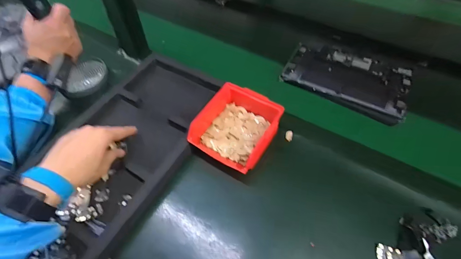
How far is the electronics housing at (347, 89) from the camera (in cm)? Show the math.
Edges: (289, 59), (406, 109)
Actual span: about 28.7 cm
Span in the image = sqrt((406 - 289)^2 + (109 - 59)^2) = 127 px
Focal length: about 250 px
Distance = focal length * actual span / span in the image = 250 * 28.7 / 127 = 56.5 cm
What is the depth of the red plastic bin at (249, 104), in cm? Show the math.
Edges: (256, 92), (214, 159)
Actual span: about 14.3 cm
Span in the image = sqrt((256 - 214)^2 + (159 - 92)^2) = 79 px
Distance = focal length * actual span / span in the image = 250 * 14.3 / 79 = 45.3 cm
